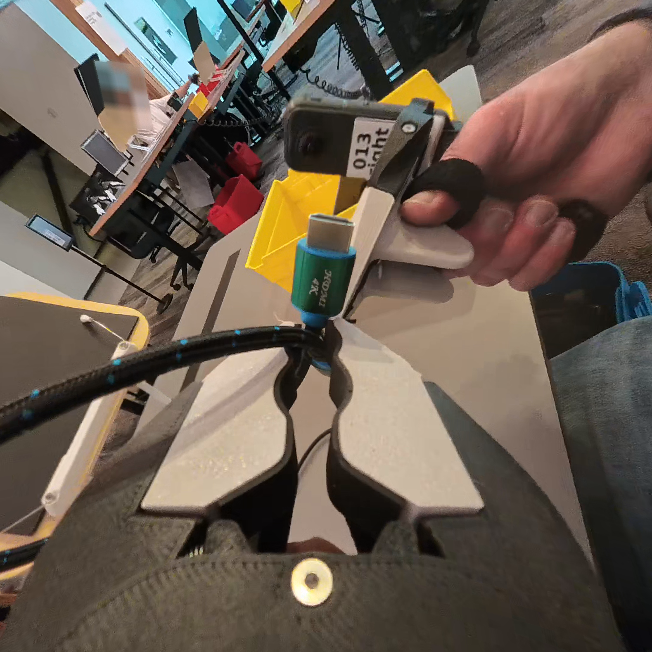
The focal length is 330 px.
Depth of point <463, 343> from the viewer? 33.5 centimeters
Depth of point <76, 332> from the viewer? 45.3 centimeters
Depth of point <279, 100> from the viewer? 423.6 centimeters
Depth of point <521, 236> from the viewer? 18.0 centimeters
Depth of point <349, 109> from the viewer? 22.6 centimeters
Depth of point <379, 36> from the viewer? 326.9 centimeters
